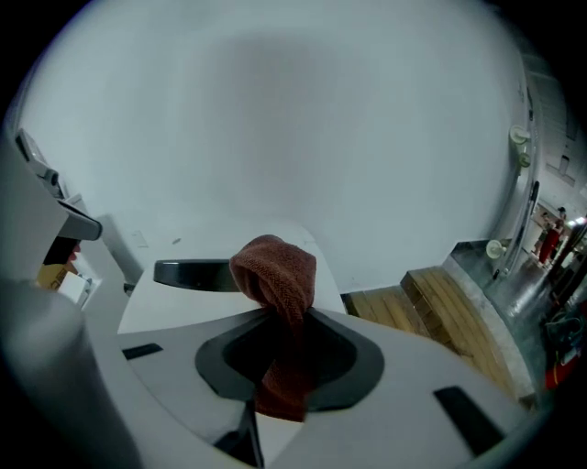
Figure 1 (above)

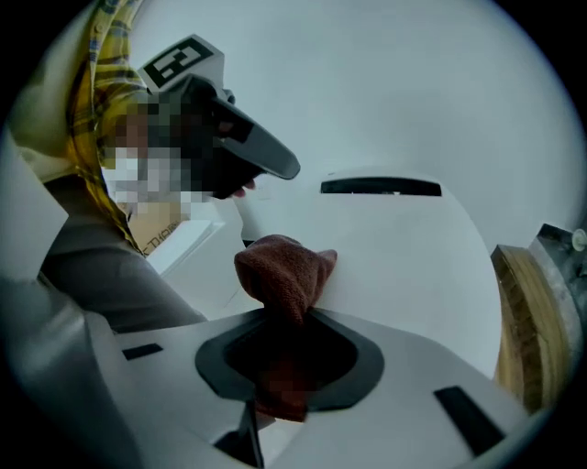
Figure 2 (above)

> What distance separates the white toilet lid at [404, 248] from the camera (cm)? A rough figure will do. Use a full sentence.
From the viewpoint of this photo, the white toilet lid at [404, 248] is 18 cm away.
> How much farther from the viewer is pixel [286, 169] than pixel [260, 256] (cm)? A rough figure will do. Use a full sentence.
Behind pixel [260, 256], at a greater camera distance, sits pixel [286, 169], by 3 cm.
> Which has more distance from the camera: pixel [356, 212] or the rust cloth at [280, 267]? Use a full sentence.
Checking the rust cloth at [280, 267] against pixel [356, 212], the farther from the camera turns out to be pixel [356, 212].
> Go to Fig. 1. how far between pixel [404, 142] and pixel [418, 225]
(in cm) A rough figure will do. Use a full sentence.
The real-world distance between pixel [404, 142] and pixel [418, 225] is approximately 34 cm.
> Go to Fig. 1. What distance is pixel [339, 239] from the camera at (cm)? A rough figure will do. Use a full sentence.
Along the camera's viewing axis, pixel [339, 239] is 47 cm out.
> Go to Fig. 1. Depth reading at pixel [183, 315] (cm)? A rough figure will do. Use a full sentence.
The depth of pixel [183, 315] is 16 cm.
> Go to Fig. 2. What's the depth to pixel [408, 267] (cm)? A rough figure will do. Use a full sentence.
The distance between the camera and pixel [408, 267] comes out to 16 cm.
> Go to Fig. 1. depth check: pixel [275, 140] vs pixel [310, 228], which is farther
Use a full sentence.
Out of pixel [275, 140] and pixel [310, 228], the one further from the camera is pixel [310, 228].
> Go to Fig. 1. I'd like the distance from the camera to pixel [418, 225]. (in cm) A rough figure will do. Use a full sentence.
The distance between the lens and pixel [418, 225] is 46 cm.
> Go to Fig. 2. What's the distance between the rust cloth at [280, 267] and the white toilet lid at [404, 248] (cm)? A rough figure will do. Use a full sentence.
The distance of the rust cloth at [280, 267] from the white toilet lid at [404, 248] is about 20 cm.
